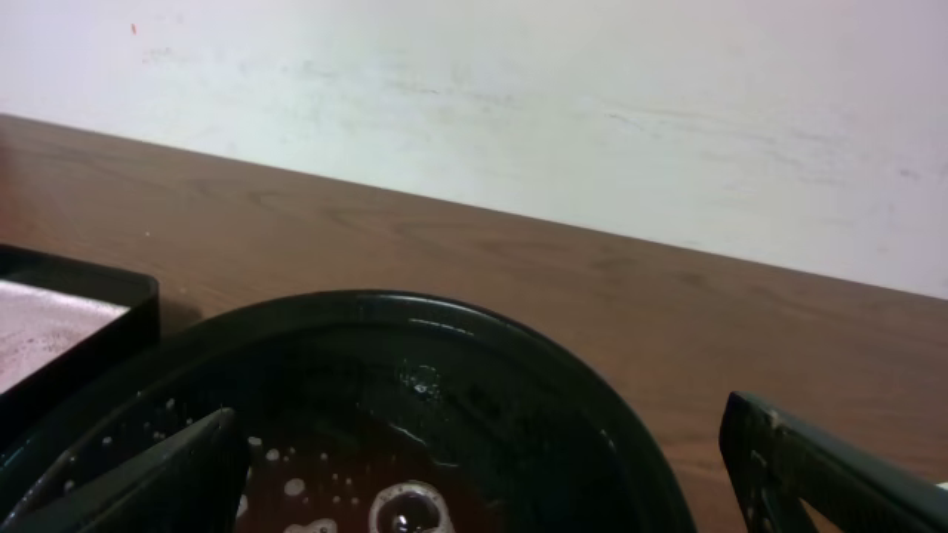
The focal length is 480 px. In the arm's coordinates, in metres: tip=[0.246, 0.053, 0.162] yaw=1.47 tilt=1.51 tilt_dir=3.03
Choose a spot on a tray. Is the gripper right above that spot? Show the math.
Tray: pixel (54, 335)
Spot straight below the gripper: below the image
Offset right in the image ≈ -0.283 m
Offset up in the image ≈ 0.206 m
Image right, in the arm's axes = (cos(yaw), sin(yaw)) = (cos(1.47), sin(1.47)) = (0.101, 0.995)
Image up, in the arm's axes = (-sin(yaw), cos(yaw)) = (-0.995, 0.101)
Move = offset right * image right + offset up * image up = -0.283 * (0.101, 0.995) + 0.206 * (-0.995, 0.101) = (-0.234, -0.261) m
Goal = tip + move = (0.246, 0.053) + (-0.234, -0.261) = (0.012, -0.208) m
Distance to move = sqrt((-0.234)^2 + (-0.261)^2) = 0.351 m
Lined up (within 0.02 m)? 0.351 >= 0.02, so no
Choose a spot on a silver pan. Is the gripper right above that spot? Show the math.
Silver pan: pixel (61, 296)
Spot straight below the gripper: below the image
Offset right in the image ≈ -0.309 m
Offset up in the image ≈ 0.248 m
Image right, in the arm's axes = (cos(yaw), sin(yaw)) = (cos(1.47), sin(1.47)) = (0.101, 0.995)
Image up, in the arm's axes = (-sin(yaw), cos(yaw)) = (-0.995, 0.101)
Move = offset right * image right + offset up * image up = -0.309 * (0.101, 0.995) + 0.248 * (-0.995, 0.101) = (-0.278, -0.282) m
Goal = tip + move = (0.246, 0.053) + (-0.278, -0.282) = (-0.032, -0.229) m
Distance to move = sqrt((-0.278)^2 + (-0.282)^2) = 0.396 m
Lined up (within 0.02 m)? 0.396 >= 0.02, so no
